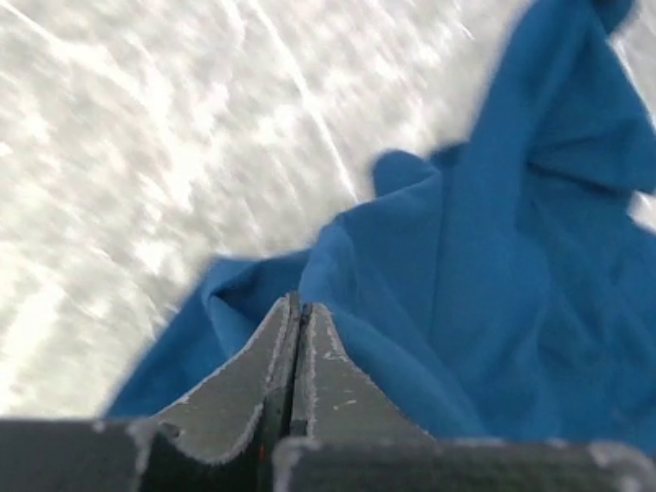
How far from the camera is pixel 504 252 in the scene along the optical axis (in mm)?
410

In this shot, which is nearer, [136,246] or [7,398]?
[7,398]

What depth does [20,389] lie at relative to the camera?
13.96 inches

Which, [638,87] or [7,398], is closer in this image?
[7,398]

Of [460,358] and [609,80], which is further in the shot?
[609,80]

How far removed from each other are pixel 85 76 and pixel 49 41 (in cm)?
3.9

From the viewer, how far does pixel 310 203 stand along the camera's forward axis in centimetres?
43.5

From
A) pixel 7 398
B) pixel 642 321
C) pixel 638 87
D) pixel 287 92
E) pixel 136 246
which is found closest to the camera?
pixel 7 398

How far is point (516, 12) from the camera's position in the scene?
548mm

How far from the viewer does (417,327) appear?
384mm

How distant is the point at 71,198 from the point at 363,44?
0.249 m

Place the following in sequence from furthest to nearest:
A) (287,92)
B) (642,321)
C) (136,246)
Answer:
(287,92) > (642,321) > (136,246)

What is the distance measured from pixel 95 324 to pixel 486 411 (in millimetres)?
235

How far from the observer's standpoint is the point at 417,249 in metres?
0.401

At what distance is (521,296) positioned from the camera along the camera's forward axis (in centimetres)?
40.4

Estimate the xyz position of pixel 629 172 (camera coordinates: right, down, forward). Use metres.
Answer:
(0.208, -0.051, 0.440)

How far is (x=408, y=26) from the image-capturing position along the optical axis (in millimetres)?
517

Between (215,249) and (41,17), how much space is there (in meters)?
0.220

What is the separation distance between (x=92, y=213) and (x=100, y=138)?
56mm

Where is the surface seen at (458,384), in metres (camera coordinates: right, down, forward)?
(0.077, 0.081, 0.375)

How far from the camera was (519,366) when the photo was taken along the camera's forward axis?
38.6 cm

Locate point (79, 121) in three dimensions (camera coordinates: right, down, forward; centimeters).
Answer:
(-16.7, -8.3, 42.8)

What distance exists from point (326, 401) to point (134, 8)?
45.8 cm
